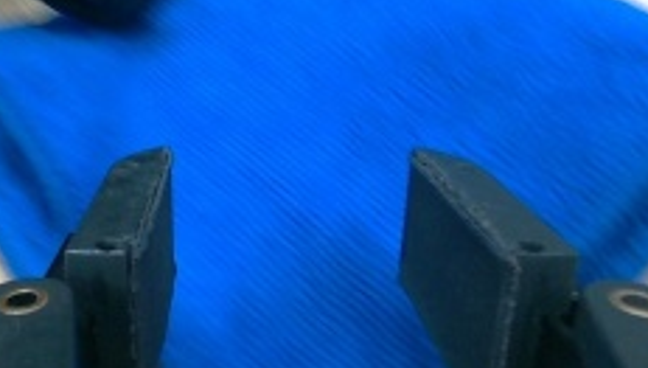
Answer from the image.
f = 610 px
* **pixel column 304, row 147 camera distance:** 14 centimeters
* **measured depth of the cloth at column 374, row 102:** 15 centimeters
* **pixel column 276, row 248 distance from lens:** 13 centimeters
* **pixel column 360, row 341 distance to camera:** 12 centimeters
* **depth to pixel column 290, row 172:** 14 centimeters
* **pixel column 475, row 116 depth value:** 14 centimeters
